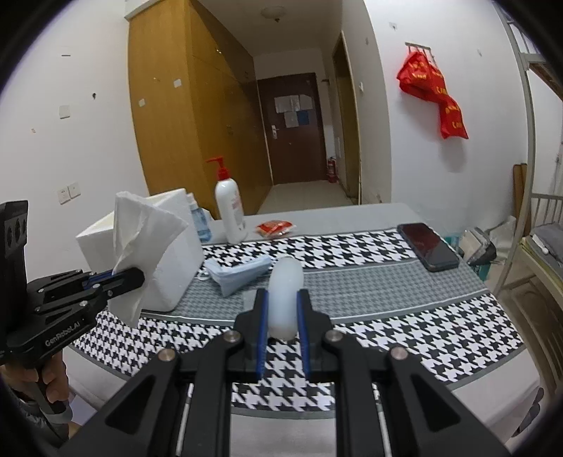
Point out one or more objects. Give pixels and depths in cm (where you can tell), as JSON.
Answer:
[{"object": "red packet", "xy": [274, 227], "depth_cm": 48.0}, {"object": "houndstooth mat", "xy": [404, 281], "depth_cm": 29.4}, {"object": "soft translucent white strip", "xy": [285, 295], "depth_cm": 12.2}, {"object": "small blue bottle", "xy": [200, 225]}, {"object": "black phone", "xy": [427, 246], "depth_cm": 34.1}]

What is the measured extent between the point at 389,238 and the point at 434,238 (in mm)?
101

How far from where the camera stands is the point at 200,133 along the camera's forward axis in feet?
4.426

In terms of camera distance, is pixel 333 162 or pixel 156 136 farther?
pixel 333 162

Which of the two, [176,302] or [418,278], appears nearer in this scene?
[418,278]

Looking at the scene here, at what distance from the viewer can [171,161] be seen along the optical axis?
1.405m

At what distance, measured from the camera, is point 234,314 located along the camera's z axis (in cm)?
29.6

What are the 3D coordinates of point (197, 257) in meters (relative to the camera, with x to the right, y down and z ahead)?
(-0.171, 0.036, 0.412)

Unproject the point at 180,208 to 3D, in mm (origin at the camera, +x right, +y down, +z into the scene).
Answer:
(-185, -55, 362)

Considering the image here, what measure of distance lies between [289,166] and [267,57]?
7.154 feet

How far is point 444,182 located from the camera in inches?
45.36

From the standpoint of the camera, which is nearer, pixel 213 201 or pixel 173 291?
pixel 173 291

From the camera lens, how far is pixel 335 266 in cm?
36.2

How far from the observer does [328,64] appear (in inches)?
94.23

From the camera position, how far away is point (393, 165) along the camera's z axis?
1172mm

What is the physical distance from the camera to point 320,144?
3552 millimetres

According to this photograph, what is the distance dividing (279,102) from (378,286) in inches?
151.75

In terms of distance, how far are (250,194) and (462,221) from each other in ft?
7.454
